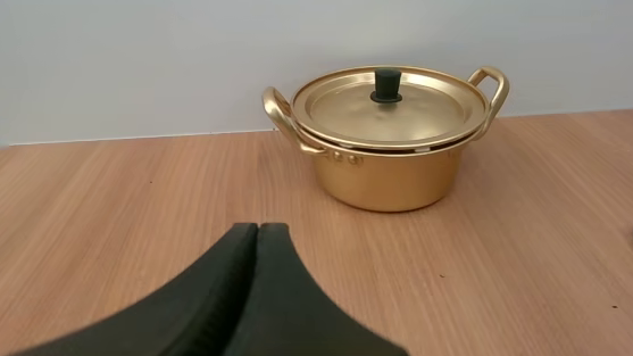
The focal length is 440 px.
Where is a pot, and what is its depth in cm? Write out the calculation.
Pixel: (384, 132)
Edge pixels: (385, 67), (385, 210)
Span in the image = 210 − 67 = 143 px
Actual span ≈ 12.2 cm
Depth = focal length × actual span ÷ span in the image = 440 × 12.2 ÷ 143 = 37.5 cm
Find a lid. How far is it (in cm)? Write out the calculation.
Pixel: (366, 108)
Edge pixels: (293, 108), (488, 108)
Span in the image = 488 − 293 = 195 px
Actual span ≈ 16.4 cm
Depth = focal length × actual span ÷ span in the image = 440 × 16.4 ÷ 195 = 37.0 cm
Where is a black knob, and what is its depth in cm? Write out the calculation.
Pixel: (386, 75)
Edge pixels: (386, 68), (386, 102)
Span in the image = 102 − 68 = 34 px
Actual span ≈ 2.9 cm
Depth = focal length × actual span ÷ span in the image = 440 × 2.9 ÷ 34 = 37.5 cm
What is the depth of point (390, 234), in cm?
34.8
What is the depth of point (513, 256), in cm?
32.0
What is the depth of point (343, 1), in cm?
44.9
